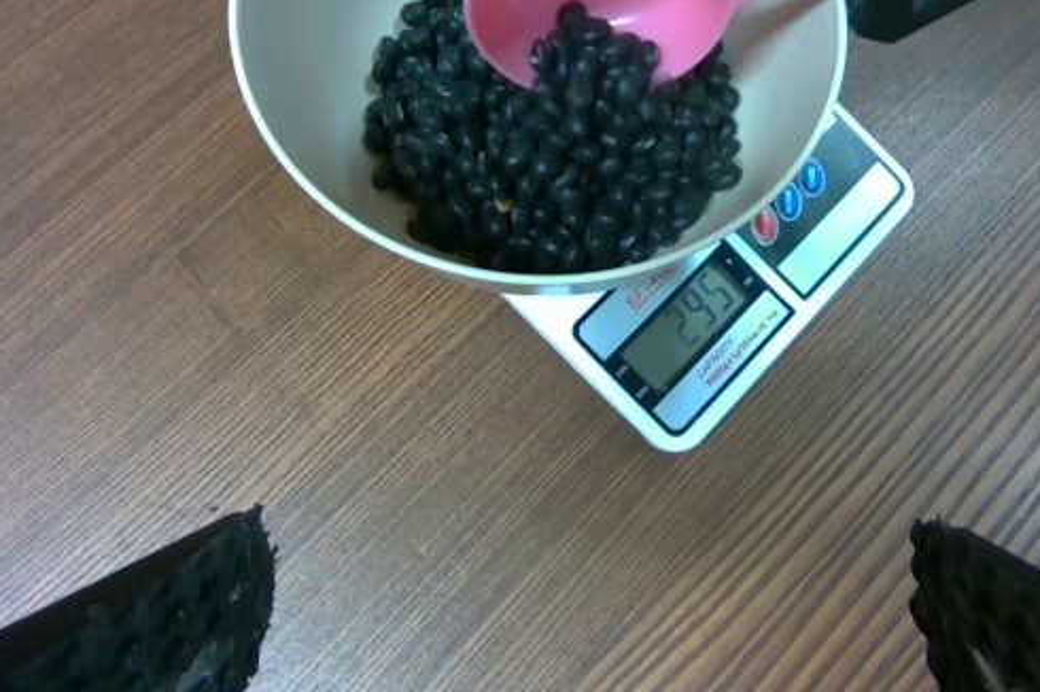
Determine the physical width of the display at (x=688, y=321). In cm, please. Close to 2.1 centimeters.
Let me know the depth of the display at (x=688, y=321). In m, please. Somewhere near 0.257 meters.
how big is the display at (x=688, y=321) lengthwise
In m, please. Maybe 0.051 meters.
